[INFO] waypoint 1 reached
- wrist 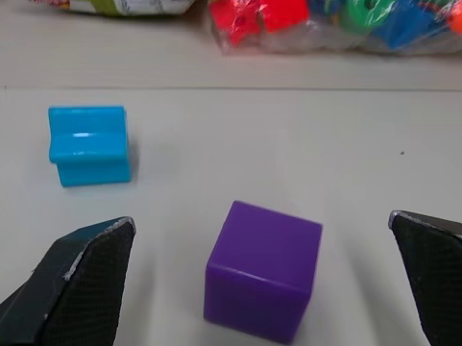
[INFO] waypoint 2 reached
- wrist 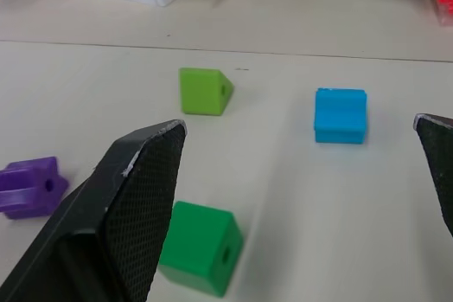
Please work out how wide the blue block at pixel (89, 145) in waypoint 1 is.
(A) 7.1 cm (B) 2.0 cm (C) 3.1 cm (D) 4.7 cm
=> C
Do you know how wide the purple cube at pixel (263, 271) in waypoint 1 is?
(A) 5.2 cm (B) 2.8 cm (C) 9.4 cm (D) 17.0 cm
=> B
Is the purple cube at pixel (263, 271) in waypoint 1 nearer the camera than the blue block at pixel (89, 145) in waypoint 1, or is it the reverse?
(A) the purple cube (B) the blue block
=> A
